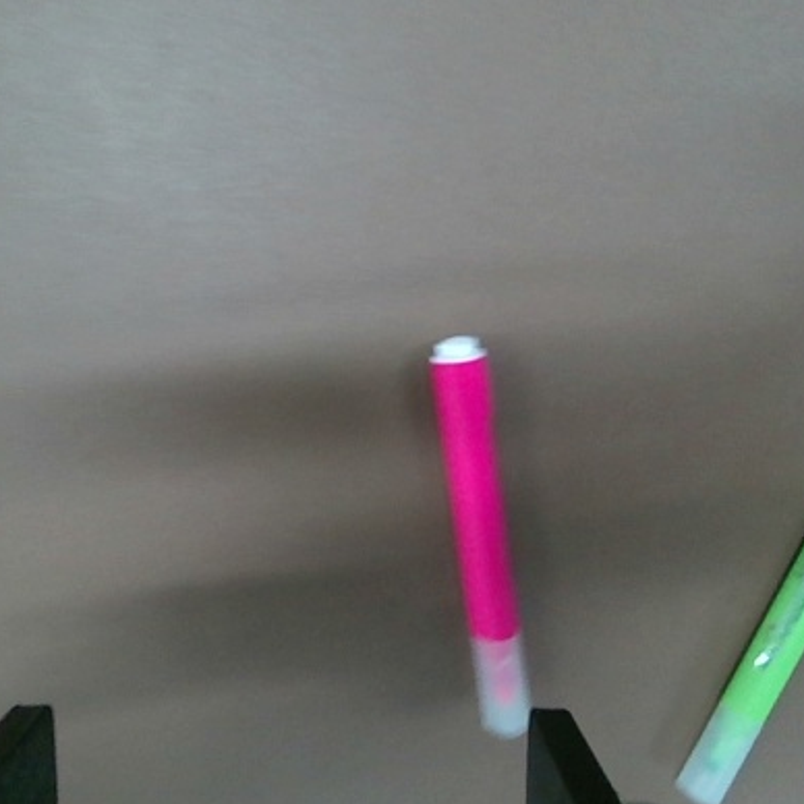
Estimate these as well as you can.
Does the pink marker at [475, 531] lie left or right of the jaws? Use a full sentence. The side of the gripper that the pink marker at [475, 531] is on is the right.
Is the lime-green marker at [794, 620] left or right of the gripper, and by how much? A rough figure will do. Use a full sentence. The TCP must translate sideways to align with the lime-green marker at [794, 620], by 163 millimetres right.
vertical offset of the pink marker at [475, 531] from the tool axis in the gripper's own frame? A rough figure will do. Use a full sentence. In the gripper frame, the vertical correction needed to align with the pink marker at [475, 531] is 21 millimetres up.
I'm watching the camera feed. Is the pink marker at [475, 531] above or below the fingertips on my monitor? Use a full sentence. In the picture, the pink marker at [475, 531] is above the fingertips.
